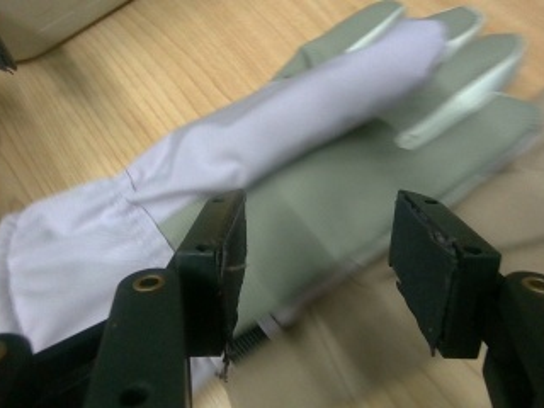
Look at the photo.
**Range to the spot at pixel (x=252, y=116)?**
0.150 metres.

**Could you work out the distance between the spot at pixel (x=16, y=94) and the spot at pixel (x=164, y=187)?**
0.148 metres.

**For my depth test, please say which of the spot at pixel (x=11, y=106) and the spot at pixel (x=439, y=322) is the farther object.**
The spot at pixel (x=11, y=106).

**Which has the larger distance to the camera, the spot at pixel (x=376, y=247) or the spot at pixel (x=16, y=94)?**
The spot at pixel (x=16, y=94).

